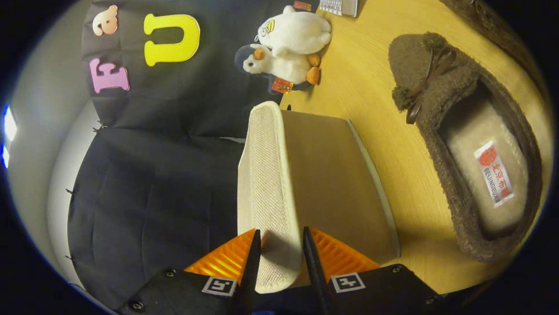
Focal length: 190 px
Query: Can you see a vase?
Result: no
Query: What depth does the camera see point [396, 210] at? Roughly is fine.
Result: The camera is 21 cm from point [396, 210].
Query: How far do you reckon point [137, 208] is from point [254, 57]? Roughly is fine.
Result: Straight line: 89 cm.
